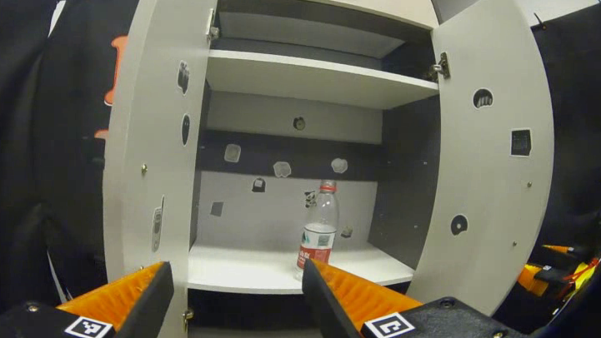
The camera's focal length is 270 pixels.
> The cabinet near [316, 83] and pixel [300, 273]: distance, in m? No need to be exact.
0.45
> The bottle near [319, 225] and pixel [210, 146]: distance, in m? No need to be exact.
0.36
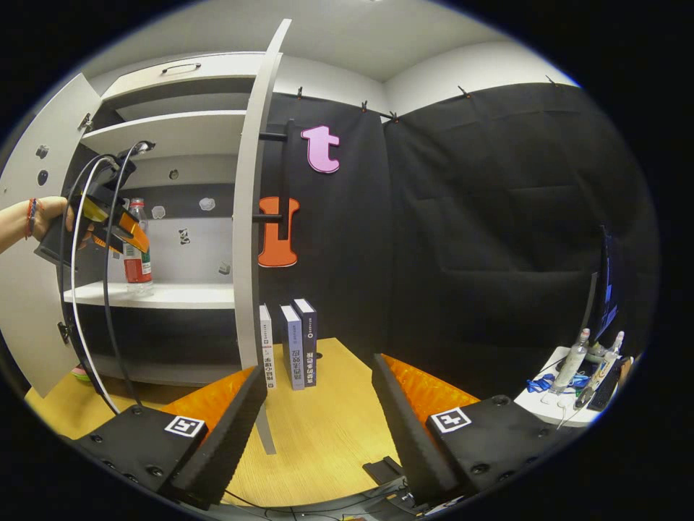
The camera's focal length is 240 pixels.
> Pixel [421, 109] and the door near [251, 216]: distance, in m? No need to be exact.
1.20
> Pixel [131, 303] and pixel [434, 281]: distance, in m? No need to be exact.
1.07
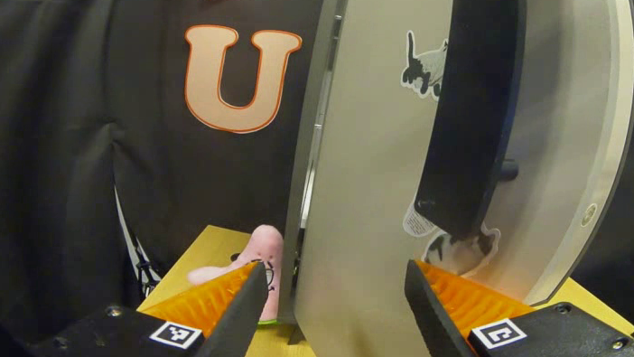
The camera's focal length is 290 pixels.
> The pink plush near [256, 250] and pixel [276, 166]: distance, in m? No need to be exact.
0.38
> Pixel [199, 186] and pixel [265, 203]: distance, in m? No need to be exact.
0.21
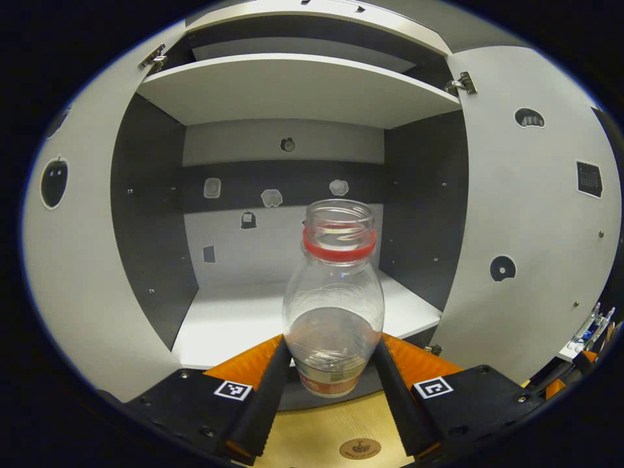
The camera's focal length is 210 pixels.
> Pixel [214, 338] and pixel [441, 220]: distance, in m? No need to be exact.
0.46
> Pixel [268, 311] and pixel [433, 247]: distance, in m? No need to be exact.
0.35
